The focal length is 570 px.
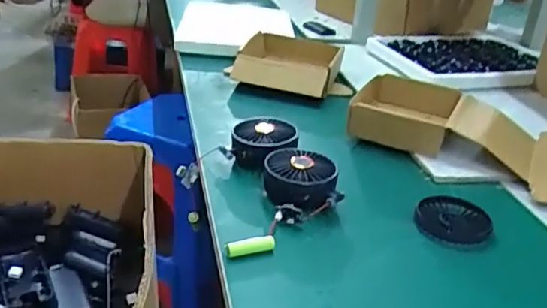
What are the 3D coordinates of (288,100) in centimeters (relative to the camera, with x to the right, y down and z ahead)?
(2.6, -8.9, 95.3)

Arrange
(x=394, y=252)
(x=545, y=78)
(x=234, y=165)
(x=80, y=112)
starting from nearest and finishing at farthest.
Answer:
(x=394, y=252), (x=234, y=165), (x=545, y=78), (x=80, y=112)

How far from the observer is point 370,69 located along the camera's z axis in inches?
46.32

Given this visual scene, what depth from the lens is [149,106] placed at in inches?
55.19

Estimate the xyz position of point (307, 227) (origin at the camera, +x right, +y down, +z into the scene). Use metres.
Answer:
(0.037, 0.081, 0.628)

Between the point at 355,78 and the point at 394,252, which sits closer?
the point at 394,252

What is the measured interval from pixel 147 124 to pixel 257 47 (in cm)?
42.5

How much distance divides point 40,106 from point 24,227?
1995mm

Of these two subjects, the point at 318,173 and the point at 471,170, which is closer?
the point at 318,173

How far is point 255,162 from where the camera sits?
0.716 m

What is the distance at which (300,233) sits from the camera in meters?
0.619

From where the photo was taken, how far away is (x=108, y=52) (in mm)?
2675

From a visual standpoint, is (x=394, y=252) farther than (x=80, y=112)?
No

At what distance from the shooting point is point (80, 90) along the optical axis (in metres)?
2.266

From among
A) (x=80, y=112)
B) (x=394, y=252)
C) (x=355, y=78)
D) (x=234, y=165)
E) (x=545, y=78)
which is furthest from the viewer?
(x=80, y=112)

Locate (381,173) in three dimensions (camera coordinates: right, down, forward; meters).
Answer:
(0.142, 0.025, 0.754)

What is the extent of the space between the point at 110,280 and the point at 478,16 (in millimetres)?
1131

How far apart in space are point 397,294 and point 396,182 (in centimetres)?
18.6

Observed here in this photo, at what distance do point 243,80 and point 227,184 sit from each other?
1.063 feet

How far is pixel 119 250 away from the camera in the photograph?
0.617 meters

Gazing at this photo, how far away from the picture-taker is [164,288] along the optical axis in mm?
1363

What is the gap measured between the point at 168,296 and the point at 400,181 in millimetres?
819

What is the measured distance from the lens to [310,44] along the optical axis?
109.6cm
